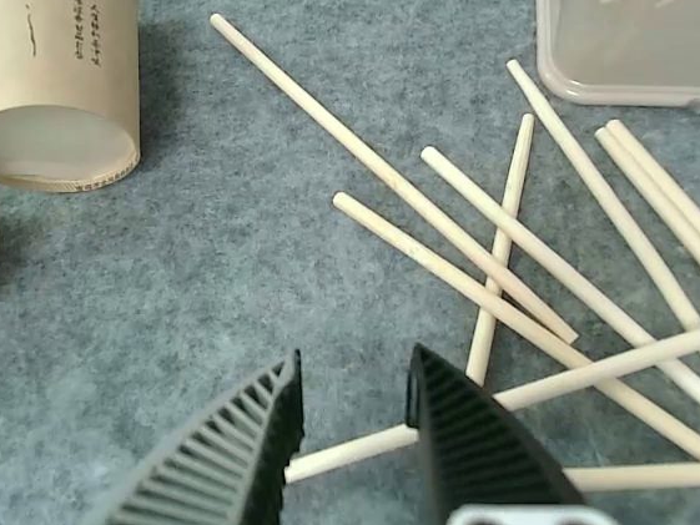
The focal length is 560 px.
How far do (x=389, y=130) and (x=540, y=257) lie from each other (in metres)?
0.08

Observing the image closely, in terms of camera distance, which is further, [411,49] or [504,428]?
[411,49]

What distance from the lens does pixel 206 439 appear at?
10.1cm

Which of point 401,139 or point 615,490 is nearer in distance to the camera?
point 615,490

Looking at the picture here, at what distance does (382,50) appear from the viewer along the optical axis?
0.778ft

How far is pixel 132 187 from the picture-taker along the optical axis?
221mm

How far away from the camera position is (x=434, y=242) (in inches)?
7.84

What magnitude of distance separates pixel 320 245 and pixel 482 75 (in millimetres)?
97

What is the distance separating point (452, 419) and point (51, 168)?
0.17 metres

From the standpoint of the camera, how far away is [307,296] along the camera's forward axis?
195 millimetres

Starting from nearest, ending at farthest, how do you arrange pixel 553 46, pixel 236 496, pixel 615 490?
pixel 236 496 → pixel 615 490 → pixel 553 46

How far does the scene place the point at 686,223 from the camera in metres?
0.19

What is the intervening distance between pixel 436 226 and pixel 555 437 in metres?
0.08

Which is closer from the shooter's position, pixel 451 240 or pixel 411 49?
pixel 451 240

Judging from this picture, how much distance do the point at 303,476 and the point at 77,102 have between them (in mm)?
135

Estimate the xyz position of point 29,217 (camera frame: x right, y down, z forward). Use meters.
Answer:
(-0.123, -0.017, 0.220)

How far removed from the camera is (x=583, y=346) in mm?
179

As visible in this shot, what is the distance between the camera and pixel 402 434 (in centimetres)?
16.6

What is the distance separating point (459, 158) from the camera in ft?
0.70

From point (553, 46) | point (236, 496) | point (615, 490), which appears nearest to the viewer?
point (236, 496)

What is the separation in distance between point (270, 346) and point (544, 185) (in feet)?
0.37

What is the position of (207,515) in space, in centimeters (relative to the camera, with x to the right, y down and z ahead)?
(-2.1, 3.7, 8.3)

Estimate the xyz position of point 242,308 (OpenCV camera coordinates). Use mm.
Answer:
(-37, 16, 196)
